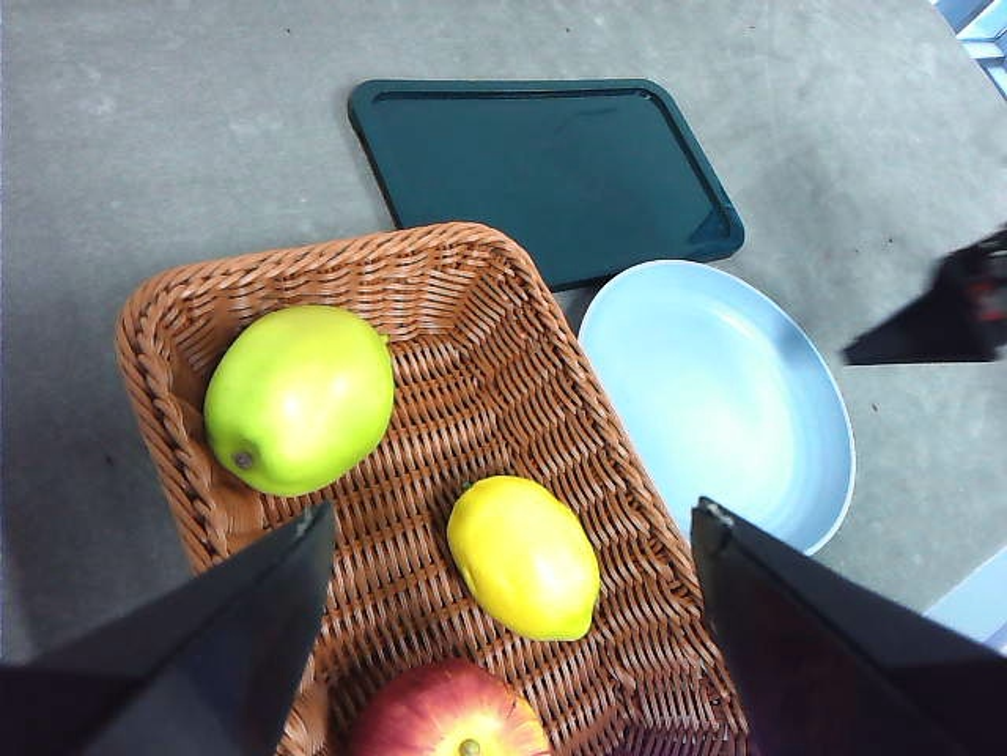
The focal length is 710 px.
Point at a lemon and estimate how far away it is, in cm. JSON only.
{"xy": [523, 552], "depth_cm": 30.2}
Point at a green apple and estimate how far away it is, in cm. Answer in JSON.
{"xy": [302, 386], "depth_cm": 27.7}
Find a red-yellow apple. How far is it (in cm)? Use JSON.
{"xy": [449, 707], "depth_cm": 27.3}
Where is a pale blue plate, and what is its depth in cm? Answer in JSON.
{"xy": [726, 397], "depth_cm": 47.4}
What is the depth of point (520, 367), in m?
0.38
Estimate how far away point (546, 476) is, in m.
0.37
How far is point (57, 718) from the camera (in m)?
0.06
